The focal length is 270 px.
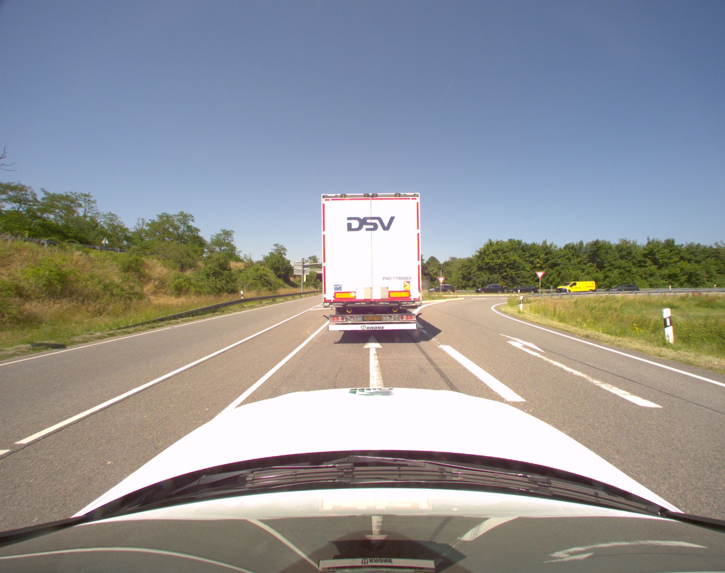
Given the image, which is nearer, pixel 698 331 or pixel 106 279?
pixel 698 331

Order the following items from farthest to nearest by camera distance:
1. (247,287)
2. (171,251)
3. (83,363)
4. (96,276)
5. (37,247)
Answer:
(247,287) > (171,251) > (37,247) > (96,276) > (83,363)

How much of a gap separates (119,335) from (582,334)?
15.0 metres

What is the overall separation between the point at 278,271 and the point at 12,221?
48365 mm

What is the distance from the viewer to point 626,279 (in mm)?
49151

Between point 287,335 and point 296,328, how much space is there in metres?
1.52

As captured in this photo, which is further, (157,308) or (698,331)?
(157,308)

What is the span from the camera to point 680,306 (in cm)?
2907

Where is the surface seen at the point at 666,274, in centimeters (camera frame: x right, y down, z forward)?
(5486, -190, 4975)

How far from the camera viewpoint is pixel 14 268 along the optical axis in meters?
13.0

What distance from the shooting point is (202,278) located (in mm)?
26829

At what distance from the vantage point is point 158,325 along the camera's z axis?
10.9 meters

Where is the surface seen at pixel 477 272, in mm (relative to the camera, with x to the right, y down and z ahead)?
(21552, -2446, 53131)

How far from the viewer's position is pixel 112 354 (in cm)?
656

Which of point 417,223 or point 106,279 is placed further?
point 106,279

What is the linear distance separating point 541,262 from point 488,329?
50170 mm

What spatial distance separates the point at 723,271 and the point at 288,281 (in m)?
92.1

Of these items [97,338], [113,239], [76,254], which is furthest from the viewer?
[113,239]

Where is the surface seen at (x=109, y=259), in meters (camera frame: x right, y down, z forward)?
(-19.92, -1.95, 20.93)

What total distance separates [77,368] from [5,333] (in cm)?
792

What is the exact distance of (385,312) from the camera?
31.6ft

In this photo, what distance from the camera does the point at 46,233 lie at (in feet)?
86.1

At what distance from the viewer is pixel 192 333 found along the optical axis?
31.0 ft
